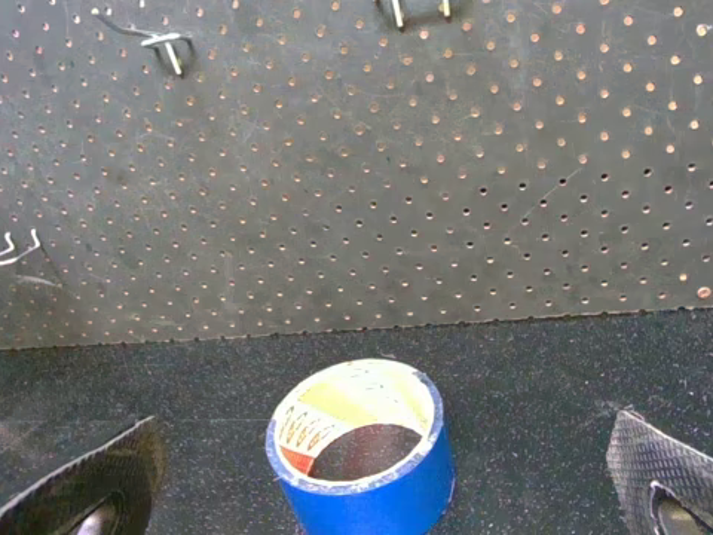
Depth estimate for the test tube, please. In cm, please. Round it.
test tube not visible
